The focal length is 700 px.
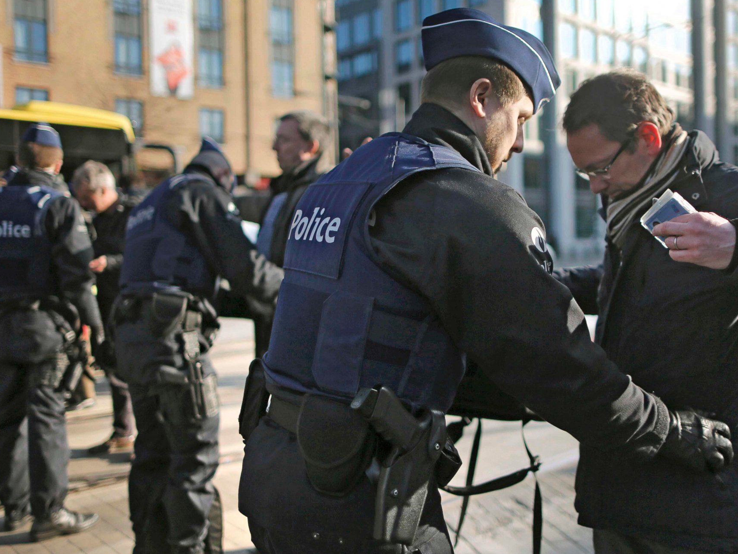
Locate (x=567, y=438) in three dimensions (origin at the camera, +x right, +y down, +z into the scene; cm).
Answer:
(151, 123, 533)

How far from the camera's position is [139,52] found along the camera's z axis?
3142cm

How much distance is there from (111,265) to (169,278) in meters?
2.72

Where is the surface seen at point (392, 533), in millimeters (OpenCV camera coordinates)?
(46, 490, 1353)

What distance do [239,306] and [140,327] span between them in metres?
0.72

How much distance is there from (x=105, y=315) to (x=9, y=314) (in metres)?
2.19

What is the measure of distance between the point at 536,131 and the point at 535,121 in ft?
15.0

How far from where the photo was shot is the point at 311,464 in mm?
1388

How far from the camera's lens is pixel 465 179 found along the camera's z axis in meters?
1.37

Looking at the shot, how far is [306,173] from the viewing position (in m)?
3.91

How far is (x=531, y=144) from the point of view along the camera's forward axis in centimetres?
3831

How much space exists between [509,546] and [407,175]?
106 inches

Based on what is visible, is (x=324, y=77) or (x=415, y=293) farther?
(x=324, y=77)

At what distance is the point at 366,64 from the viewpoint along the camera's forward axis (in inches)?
1893

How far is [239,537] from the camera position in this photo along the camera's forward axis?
3762mm

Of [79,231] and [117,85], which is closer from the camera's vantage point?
[79,231]

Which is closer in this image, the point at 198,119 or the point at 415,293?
the point at 415,293

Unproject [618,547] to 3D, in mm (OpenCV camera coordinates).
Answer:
(689, 746, 1928)

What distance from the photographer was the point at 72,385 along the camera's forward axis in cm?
394

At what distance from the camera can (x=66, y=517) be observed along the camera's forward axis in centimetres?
385

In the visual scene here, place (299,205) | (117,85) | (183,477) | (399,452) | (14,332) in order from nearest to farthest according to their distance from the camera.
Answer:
1. (399,452)
2. (299,205)
3. (183,477)
4. (14,332)
5. (117,85)

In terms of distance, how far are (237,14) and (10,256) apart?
108ft

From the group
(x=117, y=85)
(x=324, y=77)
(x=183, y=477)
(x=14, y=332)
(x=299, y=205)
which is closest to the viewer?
(x=299, y=205)
